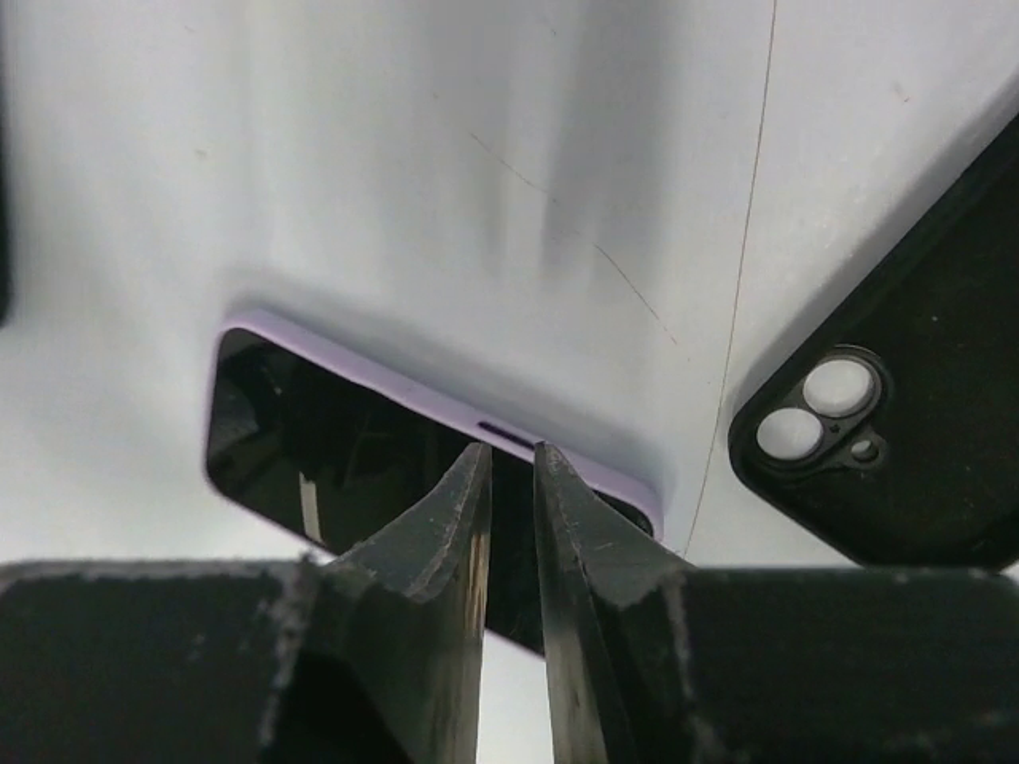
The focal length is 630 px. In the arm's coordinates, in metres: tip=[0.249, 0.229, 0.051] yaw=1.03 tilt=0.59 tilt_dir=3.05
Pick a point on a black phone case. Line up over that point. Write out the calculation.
Black phone case: at (932, 319)
Where the gripper would land: (542, 382)
Gap right in the picture: about 0.097 m
Gap up in the picture: about 0.028 m
Picture right, in the arm's axes = (cos(yaw), sin(yaw)) = (cos(1.03), sin(1.03)) = (0.515, 0.857)
Picture up, in the arm's axes = (-sin(yaw), cos(yaw)) = (-0.857, 0.515)
Move = gap right * picture right + gap up * picture up = 0.097 * (0.515, 0.857) + 0.028 * (-0.857, 0.515) = (0.026, 0.098) m
New position = tip + move = (0.249, 0.229) + (0.026, 0.098) = (0.275, 0.327) m
Distance to move = sqrt(0.026^2 + 0.098^2) = 0.101 m
Lined up already (within 0.02 m)? 0.101 >= 0.02, so no
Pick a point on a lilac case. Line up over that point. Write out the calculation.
Lilac case: at (503, 436)
Where the gripper would land: (542, 382)
Gap right in the picture: about -0.012 m
Gap up in the picture: about -0.017 m
Picture right, in the arm's axes = (cos(yaw), sin(yaw)) = (cos(1.03), sin(1.03)) = (0.515, 0.857)
Picture up, in the arm's axes = (-sin(yaw), cos(yaw)) = (-0.857, 0.515)
Move = gap right * picture right + gap up * picture up = -0.012 * (0.515, 0.857) + (-0.017) * (-0.857, 0.515) = (0.008, -0.019) m
New position = tip + move = (0.249, 0.229) + (0.008, -0.019) = (0.257, 0.210) m
Distance to move = sqrt(0.008^2 + (-0.019)^2) = 0.021 m
Lined up already (within 0.02 m)? 0.021 >= 0.02, so no
